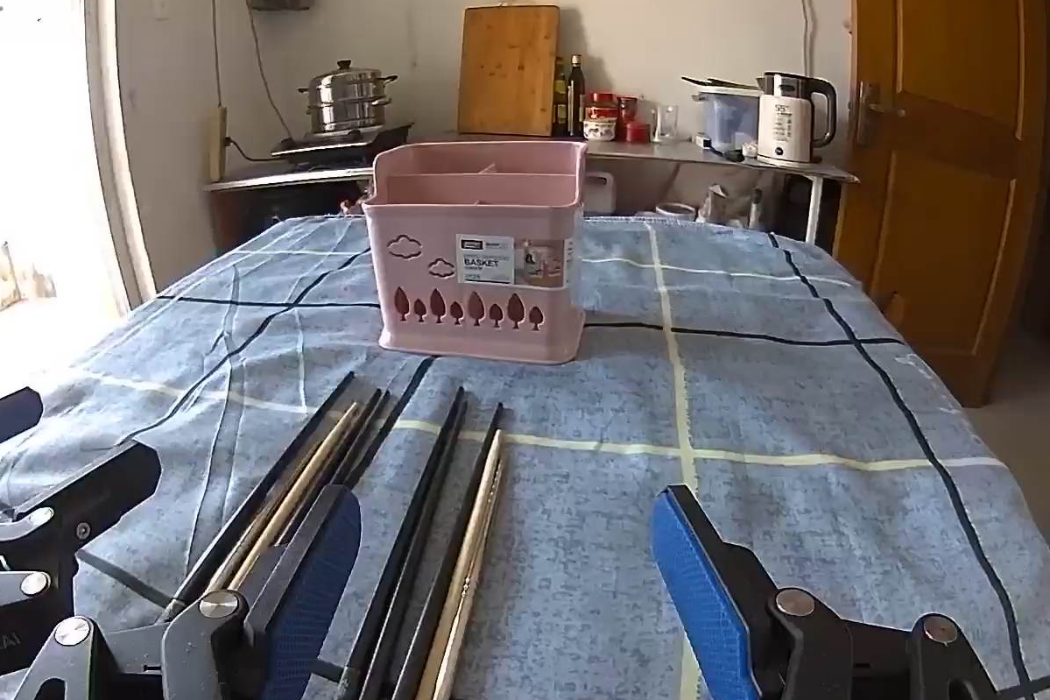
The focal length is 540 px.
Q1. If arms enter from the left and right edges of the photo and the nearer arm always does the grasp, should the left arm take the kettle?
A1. no

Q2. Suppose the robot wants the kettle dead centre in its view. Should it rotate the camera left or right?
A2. right

